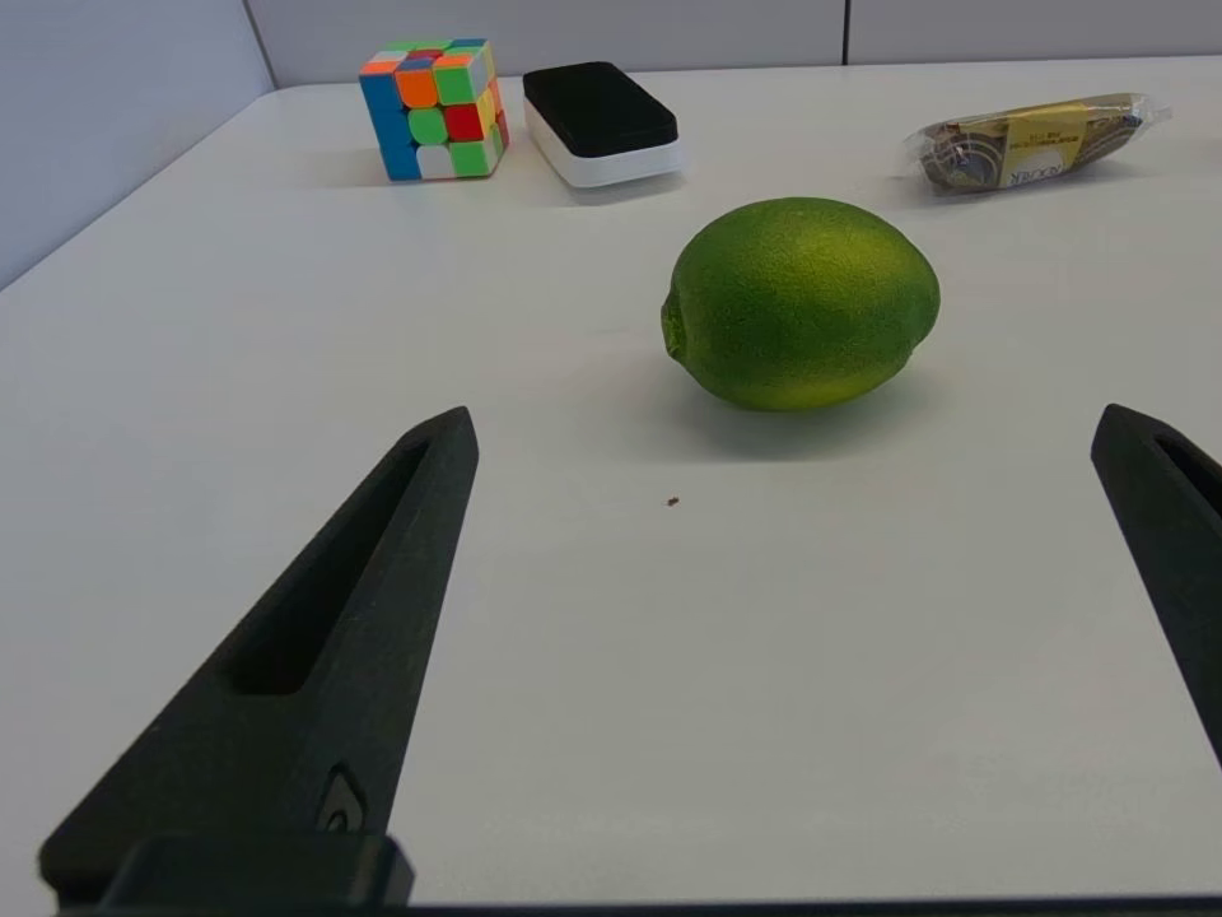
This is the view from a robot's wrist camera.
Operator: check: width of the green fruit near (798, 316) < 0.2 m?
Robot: Yes.
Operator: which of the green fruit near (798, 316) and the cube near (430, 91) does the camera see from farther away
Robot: cube
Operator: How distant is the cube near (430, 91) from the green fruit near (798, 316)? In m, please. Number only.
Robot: 0.282
